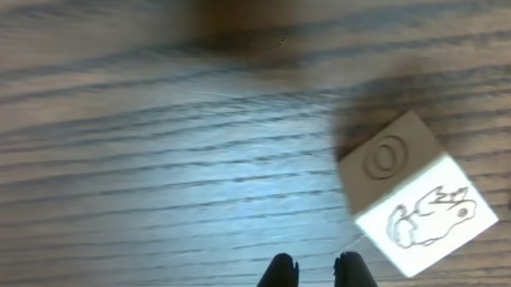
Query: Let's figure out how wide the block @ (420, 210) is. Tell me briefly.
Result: roughly 1.2 inches
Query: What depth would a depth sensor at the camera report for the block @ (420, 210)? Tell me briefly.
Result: That's 4.4 inches.
